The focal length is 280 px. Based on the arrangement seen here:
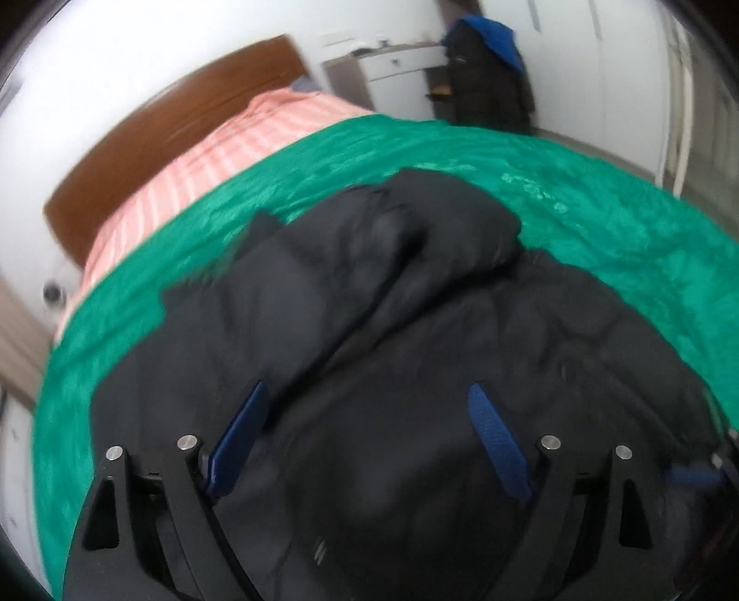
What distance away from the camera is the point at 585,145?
4.403 feet

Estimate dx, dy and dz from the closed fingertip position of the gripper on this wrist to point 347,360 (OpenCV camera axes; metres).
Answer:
(-0.014, 0.001, 0.054)

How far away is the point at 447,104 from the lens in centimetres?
143.0

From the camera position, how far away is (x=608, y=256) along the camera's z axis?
222 mm

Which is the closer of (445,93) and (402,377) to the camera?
(402,377)

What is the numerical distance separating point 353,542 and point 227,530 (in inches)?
3.47

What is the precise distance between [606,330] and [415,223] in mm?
162

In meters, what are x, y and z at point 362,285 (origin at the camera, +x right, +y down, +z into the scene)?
(-0.004, -0.015, 0.192)

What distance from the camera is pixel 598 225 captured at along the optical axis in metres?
0.25

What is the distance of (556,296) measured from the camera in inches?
6.58

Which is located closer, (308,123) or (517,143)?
(517,143)

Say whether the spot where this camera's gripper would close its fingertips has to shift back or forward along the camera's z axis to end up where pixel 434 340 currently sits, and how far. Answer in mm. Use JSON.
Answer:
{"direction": "forward", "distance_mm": 46}

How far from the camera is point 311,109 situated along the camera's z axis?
116.2cm

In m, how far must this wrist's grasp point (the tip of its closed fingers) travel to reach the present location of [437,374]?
0.04

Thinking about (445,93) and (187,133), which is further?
(445,93)

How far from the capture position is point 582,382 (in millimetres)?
120

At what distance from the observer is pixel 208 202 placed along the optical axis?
28.20 inches

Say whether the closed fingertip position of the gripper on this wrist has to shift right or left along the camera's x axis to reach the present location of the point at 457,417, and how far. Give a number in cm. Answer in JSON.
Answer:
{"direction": "right", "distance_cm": 4.5}

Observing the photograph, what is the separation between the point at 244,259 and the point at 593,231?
0.38 m

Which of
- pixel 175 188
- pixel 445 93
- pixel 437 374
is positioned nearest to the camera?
pixel 437 374

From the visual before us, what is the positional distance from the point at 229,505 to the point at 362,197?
0.819 ft

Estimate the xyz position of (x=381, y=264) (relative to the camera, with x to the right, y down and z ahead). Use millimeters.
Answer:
(9, -29, 195)

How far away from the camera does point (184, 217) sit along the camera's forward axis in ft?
2.33

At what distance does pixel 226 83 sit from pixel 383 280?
68.85 inches

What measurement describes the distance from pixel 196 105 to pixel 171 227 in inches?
39.94

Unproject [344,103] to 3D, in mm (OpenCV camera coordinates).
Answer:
(-122, -1015, 1149)

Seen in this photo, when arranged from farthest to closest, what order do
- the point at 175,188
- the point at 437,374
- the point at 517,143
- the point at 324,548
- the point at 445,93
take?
the point at 445,93 → the point at 175,188 → the point at 517,143 → the point at 437,374 → the point at 324,548
